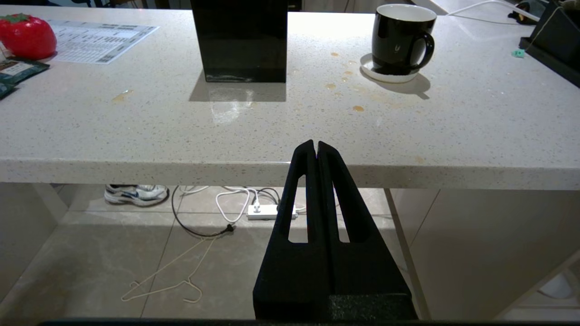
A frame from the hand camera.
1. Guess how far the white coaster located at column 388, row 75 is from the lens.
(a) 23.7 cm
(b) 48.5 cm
(b) 48.5 cm
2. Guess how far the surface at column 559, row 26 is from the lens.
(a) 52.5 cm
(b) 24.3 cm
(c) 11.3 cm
(a) 52.5 cm
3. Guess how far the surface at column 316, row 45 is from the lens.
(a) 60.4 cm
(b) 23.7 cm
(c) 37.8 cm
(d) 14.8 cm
(a) 60.4 cm
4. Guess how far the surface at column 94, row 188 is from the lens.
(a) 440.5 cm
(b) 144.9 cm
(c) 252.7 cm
(b) 144.9 cm
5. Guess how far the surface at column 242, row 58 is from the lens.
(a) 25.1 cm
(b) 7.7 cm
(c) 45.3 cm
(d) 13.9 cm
(c) 45.3 cm
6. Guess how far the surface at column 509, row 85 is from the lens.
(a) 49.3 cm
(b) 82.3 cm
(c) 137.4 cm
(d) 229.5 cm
(a) 49.3 cm
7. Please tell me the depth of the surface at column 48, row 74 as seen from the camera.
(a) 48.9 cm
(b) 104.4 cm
(a) 48.9 cm
